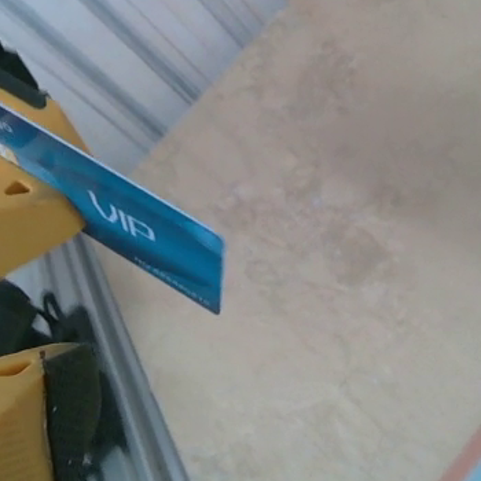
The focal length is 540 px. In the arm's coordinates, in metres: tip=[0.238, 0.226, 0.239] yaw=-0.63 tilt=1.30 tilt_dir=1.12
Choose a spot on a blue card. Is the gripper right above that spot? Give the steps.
Blue card: at (131, 223)
Spot straight below the gripper: right of the picture
Gap right in the picture ≈ -0.050 m
Gap up in the picture ≈ 0.050 m
Picture right, in the arm's axes = (cos(yaw), sin(yaw)) = (cos(-0.63), sin(-0.63)) = (0.808, -0.589)
Picture up, in the arm's axes = (-sin(yaw), cos(yaw)) = (0.589, 0.808)
Move = gap right × picture right + gap up × picture up = -0.050 × (0.808, -0.589) + 0.050 × (0.589, 0.808) = (-0.011, 0.070) m
New position = tip + move = (0.238, 0.226) + (-0.011, 0.070) = (0.227, 0.296) m
Length of the move = √((-0.011)² + 0.070²) = 0.071 m
Lined up (within 0.02 m)? 0.071 ≥ 0.02, so no
